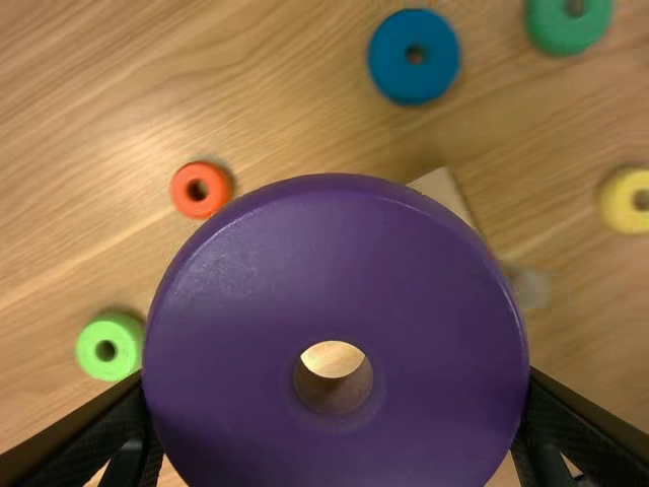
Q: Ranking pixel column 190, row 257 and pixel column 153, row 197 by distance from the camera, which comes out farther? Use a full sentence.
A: Out of pixel column 190, row 257 and pixel column 153, row 197, the one further from the camera is pixel column 153, row 197.
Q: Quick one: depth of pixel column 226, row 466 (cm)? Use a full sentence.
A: Seen from the camera, pixel column 226, row 466 lies at a depth of 7.9 centimetres.
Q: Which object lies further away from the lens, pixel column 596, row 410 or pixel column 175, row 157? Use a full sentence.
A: Looking at pixel column 596, row 410 and pixel column 175, row 157, the one further back is pixel column 175, row 157.
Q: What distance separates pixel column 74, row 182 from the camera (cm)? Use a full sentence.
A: The distance between the lens and pixel column 74, row 182 is 31.2 centimetres.
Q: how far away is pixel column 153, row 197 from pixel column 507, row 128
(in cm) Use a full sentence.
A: The 3D distance between pixel column 507, row 128 and pixel column 153, row 197 comes to 28.0 centimetres.
